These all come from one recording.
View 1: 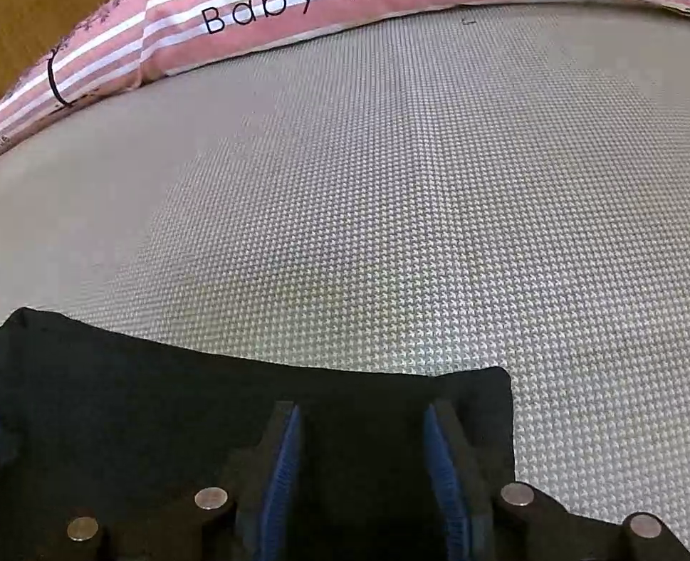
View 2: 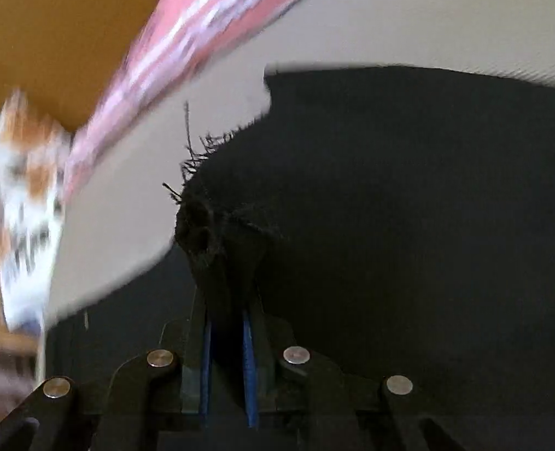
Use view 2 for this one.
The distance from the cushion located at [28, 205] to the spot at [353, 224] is 93 centimeters.
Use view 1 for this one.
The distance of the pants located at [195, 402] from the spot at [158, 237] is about 11 centimeters.
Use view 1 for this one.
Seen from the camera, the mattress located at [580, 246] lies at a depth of 15 centimeters.
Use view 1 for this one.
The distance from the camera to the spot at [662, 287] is 14 centimeters.
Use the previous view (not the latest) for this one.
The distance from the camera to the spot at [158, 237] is 22 centimeters.
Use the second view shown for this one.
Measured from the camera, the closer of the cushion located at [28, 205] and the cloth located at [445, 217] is the cloth.
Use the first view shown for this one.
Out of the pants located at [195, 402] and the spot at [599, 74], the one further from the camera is the spot at [599, 74].
